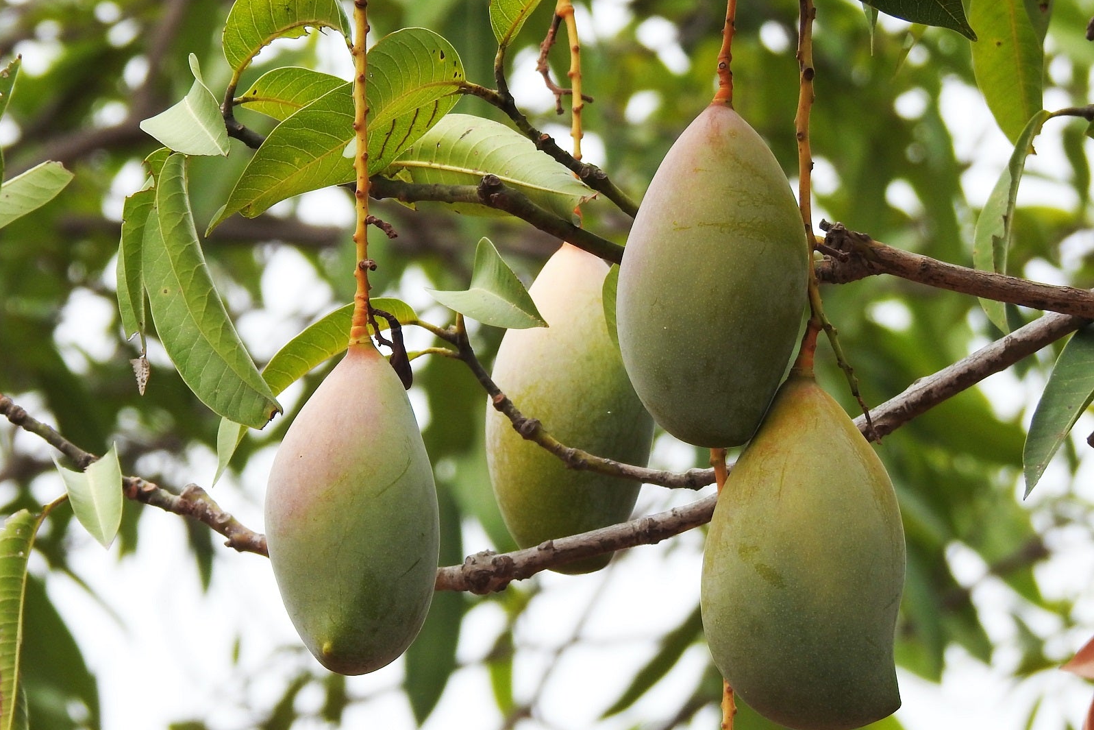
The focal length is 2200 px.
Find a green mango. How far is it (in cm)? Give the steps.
Location: (807, 569)
Edges: (799, 370), (811, 729)
Apparent span = √((811 − 799)² + (729 − 370)²) = 359 px
Real span ≈ 11.5 cm
Depth = focal length × real span / apparent span = 2200 × 11.5 / 359 = 70.5 cm
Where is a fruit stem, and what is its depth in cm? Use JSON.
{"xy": [729, 20], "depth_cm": 75.4}
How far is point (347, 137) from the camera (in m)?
0.784
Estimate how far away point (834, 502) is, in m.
0.709
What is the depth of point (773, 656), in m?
0.704
